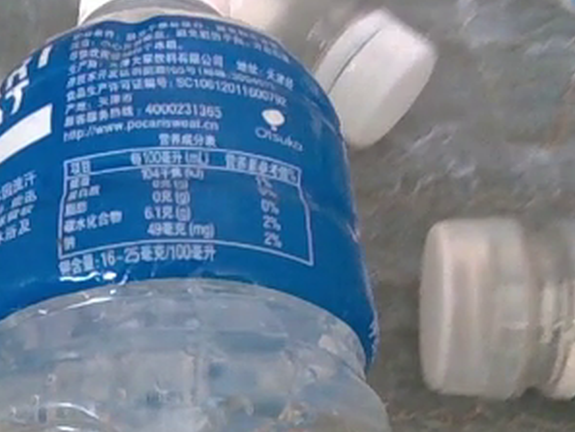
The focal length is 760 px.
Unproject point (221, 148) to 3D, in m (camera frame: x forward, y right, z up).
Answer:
(0.099, -0.009, 0.009)

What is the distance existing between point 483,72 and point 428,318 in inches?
3.42

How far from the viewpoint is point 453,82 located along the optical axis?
231mm

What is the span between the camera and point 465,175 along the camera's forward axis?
0.726 feet

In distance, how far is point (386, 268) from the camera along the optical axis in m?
0.213

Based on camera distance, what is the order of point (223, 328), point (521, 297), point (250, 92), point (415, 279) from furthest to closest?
point (415, 279), point (521, 297), point (250, 92), point (223, 328)

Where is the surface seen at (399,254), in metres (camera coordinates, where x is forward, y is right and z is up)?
(0.214, 0.030, -0.011)

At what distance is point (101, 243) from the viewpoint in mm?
89

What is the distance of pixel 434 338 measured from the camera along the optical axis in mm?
171

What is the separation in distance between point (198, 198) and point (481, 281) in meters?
0.088

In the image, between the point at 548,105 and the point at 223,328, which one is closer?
the point at 223,328

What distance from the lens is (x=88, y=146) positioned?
0.321 feet

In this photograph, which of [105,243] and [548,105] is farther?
[548,105]

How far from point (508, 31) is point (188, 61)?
0.154 m

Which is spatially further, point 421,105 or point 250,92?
point 421,105

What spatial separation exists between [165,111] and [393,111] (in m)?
0.110

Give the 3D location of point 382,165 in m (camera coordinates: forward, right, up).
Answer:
(0.223, 0.026, 0.014)

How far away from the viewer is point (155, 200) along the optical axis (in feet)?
0.303

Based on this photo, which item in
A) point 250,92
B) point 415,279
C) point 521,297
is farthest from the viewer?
point 415,279

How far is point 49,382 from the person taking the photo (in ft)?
0.260

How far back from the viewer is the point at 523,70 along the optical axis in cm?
23.2

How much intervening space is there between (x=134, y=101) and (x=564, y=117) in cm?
15.8

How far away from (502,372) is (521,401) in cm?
3.9
